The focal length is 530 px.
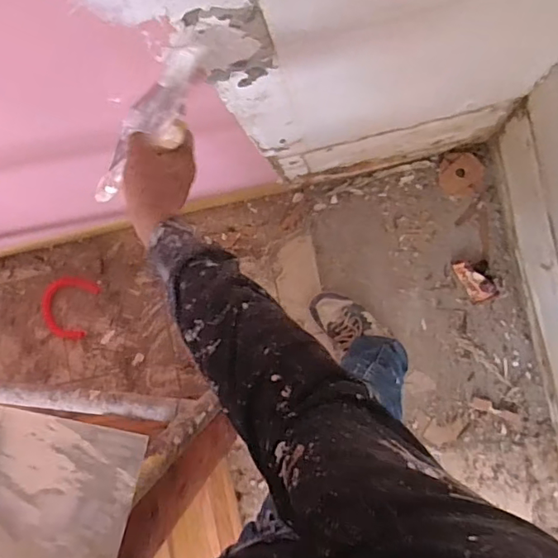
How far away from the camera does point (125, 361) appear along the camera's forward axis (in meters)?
1.468

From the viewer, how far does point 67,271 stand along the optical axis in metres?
1.523

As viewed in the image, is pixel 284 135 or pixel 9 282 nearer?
pixel 284 135

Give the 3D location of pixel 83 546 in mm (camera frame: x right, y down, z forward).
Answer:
(-109, 149, 298)

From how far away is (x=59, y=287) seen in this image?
1.518m

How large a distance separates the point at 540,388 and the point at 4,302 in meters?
1.461

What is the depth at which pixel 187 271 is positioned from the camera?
46.1 cm

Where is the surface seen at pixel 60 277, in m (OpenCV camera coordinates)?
(-0.638, -0.005, 1.541)

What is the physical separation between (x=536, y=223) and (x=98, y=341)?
1.142 metres

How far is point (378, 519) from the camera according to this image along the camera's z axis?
0.239 meters

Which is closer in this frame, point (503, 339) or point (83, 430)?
point (83, 430)

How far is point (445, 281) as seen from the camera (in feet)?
4.376

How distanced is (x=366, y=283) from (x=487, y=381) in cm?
37.9

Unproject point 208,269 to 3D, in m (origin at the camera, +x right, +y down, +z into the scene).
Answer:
(-0.061, -0.009, 0.463)

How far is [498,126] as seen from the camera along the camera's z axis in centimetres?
119.6

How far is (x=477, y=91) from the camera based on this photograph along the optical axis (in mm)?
944

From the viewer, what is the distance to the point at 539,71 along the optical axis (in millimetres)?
896

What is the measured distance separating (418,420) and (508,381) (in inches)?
9.31

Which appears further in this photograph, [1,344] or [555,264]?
[1,344]

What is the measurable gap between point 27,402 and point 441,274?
97.5 cm

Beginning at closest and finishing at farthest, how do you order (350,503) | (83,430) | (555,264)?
(350,503) → (83,430) → (555,264)

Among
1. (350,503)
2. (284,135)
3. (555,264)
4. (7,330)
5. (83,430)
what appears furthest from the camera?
(7,330)

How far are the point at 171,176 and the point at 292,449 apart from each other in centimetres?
29.1
